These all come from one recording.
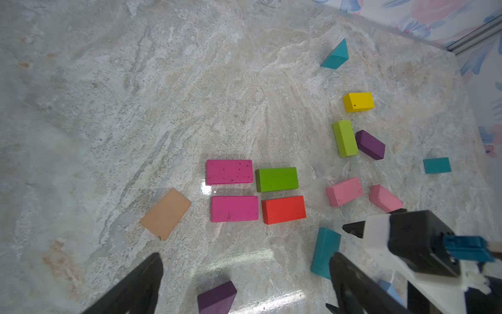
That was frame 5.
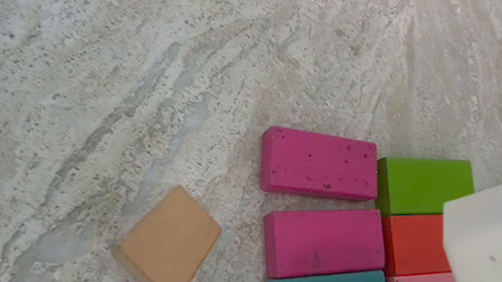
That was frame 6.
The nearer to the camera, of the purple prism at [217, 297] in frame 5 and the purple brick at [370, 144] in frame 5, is the purple prism.
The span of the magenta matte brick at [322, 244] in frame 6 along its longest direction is 6.2 centimetres.
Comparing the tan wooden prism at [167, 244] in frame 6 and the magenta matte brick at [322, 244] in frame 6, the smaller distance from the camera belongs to the tan wooden prism.
